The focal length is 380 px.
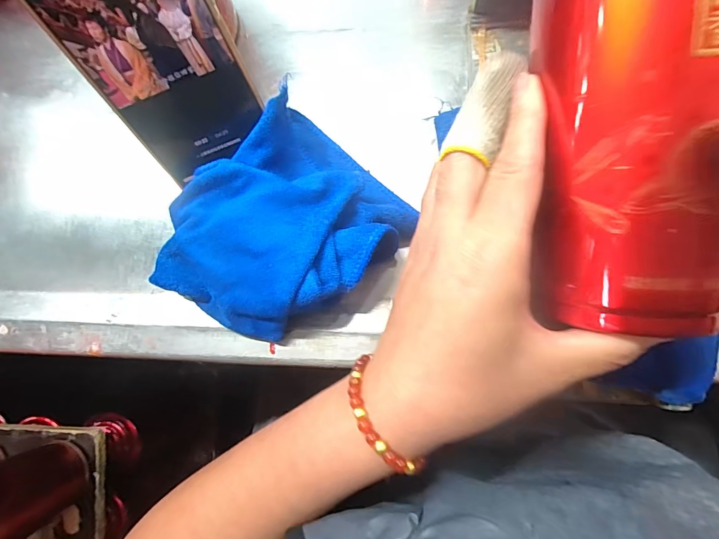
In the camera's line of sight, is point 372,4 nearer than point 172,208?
No

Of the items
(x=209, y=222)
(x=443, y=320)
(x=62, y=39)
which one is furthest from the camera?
(x=209, y=222)

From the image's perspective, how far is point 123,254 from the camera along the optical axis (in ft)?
0.900

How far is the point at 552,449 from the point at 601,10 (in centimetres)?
22.7

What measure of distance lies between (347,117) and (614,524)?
32.8cm

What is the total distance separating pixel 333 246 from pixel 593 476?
176 mm

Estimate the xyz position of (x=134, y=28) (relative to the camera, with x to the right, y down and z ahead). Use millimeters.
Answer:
(-108, -115, 181)

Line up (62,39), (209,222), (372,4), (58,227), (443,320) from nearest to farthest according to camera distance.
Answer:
(443,320) < (62,39) < (209,222) < (58,227) < (372,4)

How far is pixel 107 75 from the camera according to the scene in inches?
7.55

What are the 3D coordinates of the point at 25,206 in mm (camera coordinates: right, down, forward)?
(-241, -46, 271)

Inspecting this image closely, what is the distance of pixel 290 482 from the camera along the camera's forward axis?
18.8 cm

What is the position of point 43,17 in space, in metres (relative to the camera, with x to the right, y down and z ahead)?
(-0.140, -0.112, 0.167)

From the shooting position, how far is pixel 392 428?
0.537 ft

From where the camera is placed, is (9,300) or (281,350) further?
(9,300)

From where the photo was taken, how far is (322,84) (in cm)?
33.9

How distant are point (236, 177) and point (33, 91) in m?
0.202

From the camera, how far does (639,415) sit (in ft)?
0.969

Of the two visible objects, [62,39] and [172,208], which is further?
[172,208]

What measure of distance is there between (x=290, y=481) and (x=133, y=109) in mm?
215

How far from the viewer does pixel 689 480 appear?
0.197 meters

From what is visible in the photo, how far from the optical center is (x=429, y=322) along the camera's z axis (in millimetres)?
153

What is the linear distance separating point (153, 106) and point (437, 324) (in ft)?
0.634

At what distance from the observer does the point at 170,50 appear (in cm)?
19.1
